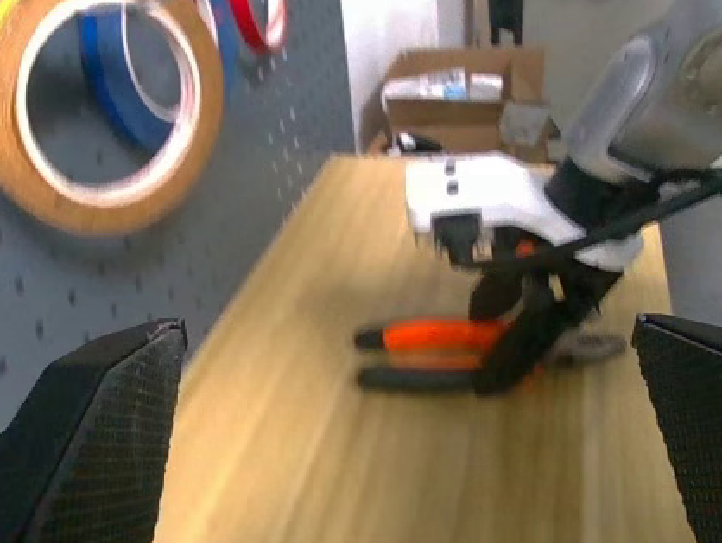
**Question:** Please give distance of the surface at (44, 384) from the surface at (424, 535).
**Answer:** It's about 25.6 cm.

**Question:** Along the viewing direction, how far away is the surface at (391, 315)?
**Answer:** About 42.6 cm from the camera.

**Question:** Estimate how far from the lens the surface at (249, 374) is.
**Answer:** 39.2 cm from the camera.

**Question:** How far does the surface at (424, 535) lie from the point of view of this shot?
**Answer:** It's about 30.0 cm away.

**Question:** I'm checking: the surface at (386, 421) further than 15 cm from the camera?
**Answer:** yes

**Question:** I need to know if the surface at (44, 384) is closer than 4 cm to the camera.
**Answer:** no

